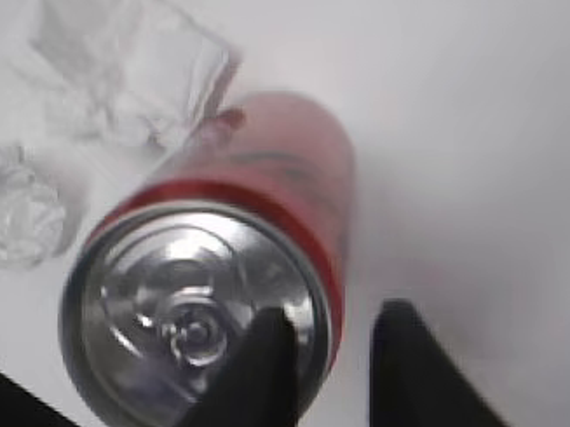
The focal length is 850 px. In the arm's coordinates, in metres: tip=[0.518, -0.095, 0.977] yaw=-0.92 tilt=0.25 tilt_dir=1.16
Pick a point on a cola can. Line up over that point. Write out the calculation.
Cola can: pixel (234, 234)
Spot straight below the gripper: (391, 160)
Error right in the picture ~ -0.024 m
Error up in the picture ~ 0.010 m (as if seen from straight overhead; perspective puts the point's pixel below the landing spot)
Picture right, in the arm's axes = (cos(yaw), sin(yaw)) = (cos(-0.92), sin(-0.92)) = (0.606, -0.796)
Picture up, in the arm's axes = (-sin(yaw), cos(yaw)) = (0.796, 0.606)
Move = error right * picture right + error up * picture up = -0.024 * (0.606, -0.796) + 0.010 * (0.796, 0.606) = (-0.007, 0.025) m
New position = tip + move = (0.518, -0.095) + (-0.007, 0.025) = (0.511, -0.070) m
Distance to move = sqrt((-0.007)**2 + 0.025**2) = 0.026 m
Lined up before moving (within 0.02 m)? 0.026 >= 0.02, so no
